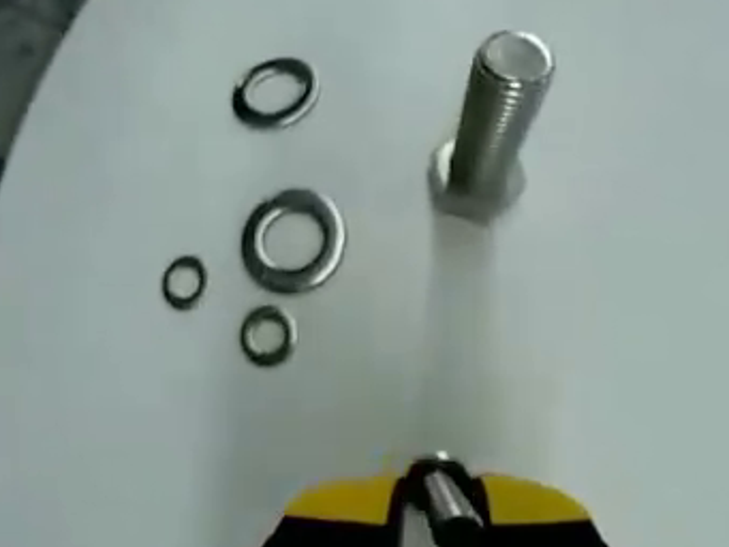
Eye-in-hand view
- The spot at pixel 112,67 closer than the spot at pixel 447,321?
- no
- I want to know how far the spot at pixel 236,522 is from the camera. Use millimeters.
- approximately 128mm
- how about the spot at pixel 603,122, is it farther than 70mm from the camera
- yes
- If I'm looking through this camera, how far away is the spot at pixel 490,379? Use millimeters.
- approximately 134mm
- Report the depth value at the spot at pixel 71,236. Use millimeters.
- approximately 161mm
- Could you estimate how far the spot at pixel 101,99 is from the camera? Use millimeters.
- approximately 180mm
